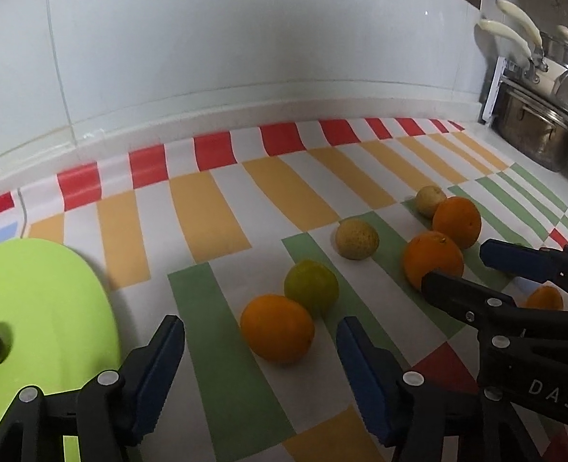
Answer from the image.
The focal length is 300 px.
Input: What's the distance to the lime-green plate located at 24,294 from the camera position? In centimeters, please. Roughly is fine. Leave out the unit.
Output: 13
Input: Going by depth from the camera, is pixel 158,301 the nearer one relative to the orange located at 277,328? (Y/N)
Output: N
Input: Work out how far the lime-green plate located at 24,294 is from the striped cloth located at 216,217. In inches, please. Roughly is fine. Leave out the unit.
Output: 6
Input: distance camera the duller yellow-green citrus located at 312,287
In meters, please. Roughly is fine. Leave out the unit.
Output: 0.14
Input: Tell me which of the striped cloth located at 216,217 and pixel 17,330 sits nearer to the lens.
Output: pixel 17,330
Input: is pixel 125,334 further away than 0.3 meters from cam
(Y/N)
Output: N
